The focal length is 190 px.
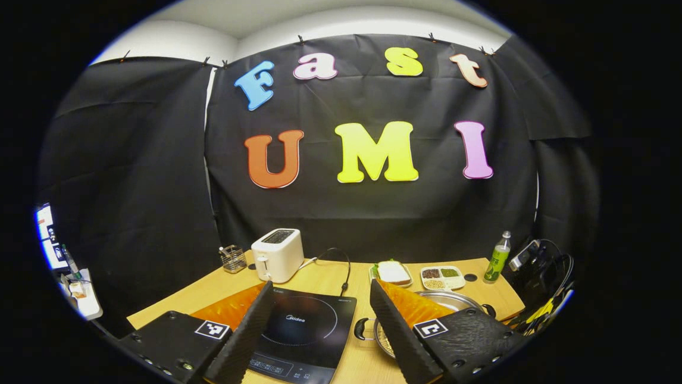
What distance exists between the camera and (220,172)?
0.886 meters

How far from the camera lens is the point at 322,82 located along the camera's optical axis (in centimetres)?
80.2

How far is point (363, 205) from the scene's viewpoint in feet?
2.672

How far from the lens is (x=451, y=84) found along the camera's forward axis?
68.9cm

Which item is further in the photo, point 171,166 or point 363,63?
point 363,63

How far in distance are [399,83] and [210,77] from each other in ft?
3.839

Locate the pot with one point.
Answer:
(451, 300)

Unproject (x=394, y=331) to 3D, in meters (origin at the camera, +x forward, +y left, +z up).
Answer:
(0.074, -0.032, -0.086)

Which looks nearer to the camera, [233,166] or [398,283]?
[398,283]

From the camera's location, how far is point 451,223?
0.736 m

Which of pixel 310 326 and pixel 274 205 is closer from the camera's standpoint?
pixel 310 326

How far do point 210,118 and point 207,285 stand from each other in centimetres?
102.7

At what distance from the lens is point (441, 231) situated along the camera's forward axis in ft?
2.457

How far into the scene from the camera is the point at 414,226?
0.772m

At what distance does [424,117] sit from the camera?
0.747 meters

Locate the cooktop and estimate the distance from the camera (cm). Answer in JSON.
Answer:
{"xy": [303, 336], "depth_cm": 28.4}

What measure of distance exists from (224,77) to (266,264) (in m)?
1.279

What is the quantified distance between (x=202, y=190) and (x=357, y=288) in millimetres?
939

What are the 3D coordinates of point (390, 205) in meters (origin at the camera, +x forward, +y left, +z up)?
(0.794, -0.211, -0.065)
